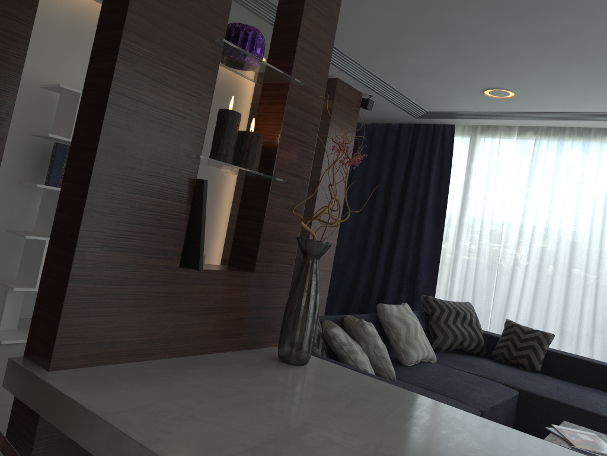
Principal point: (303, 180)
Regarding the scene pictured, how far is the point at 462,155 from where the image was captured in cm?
579

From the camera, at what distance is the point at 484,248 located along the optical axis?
215 inches

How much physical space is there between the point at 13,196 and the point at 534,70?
12.8 feet

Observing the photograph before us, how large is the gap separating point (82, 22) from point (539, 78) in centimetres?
353

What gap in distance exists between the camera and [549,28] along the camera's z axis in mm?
3109

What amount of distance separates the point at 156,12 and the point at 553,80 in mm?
3569

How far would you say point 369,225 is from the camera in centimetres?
627

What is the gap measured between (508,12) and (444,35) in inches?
21.2

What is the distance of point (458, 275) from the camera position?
5.57 m

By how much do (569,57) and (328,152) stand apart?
2.12 metres

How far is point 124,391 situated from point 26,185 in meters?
3.34

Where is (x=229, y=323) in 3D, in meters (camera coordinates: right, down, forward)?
(-0.20, 0.39, 1.42)

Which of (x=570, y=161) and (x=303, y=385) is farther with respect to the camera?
(x=570, y=161)

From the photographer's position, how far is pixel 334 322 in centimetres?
338

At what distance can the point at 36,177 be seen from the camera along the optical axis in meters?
3.90

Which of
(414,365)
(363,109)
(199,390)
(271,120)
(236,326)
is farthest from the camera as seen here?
(363,109)

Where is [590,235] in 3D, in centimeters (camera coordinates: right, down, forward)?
(267, 50, 488)

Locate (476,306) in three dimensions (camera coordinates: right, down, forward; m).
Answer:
(1.78, 1.29, 5.38)

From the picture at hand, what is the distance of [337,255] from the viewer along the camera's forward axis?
6.39m

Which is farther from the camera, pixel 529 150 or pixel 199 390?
pixel 529 150

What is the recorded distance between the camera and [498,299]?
5292 millimetres

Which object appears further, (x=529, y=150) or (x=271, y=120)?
(x=529, y=150)

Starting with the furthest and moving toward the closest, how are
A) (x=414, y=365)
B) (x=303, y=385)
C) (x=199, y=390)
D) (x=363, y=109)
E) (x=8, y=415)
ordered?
(x=363, y=109), (x=414, y=365), (x=8, y=415), (x=303, y=385), (x=199, y=390)
